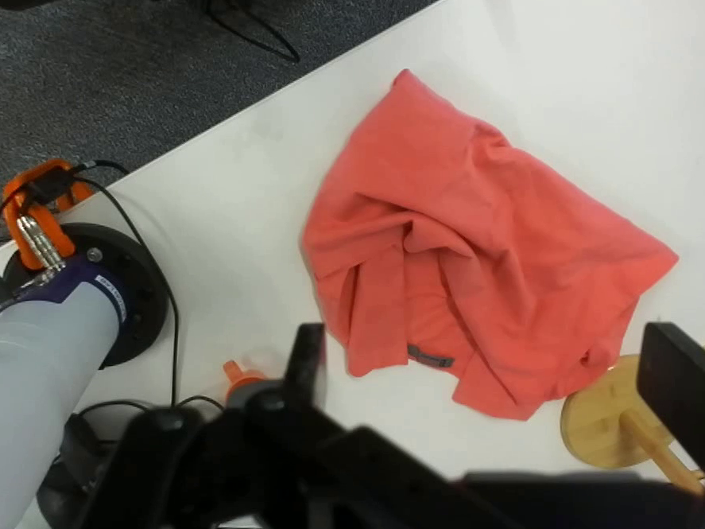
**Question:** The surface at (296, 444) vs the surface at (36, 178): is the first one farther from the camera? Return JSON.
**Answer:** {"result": false}

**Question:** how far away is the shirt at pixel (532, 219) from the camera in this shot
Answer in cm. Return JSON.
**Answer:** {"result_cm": 60.8}

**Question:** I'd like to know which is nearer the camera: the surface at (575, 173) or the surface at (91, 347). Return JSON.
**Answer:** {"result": "surface at (91, 347)"}

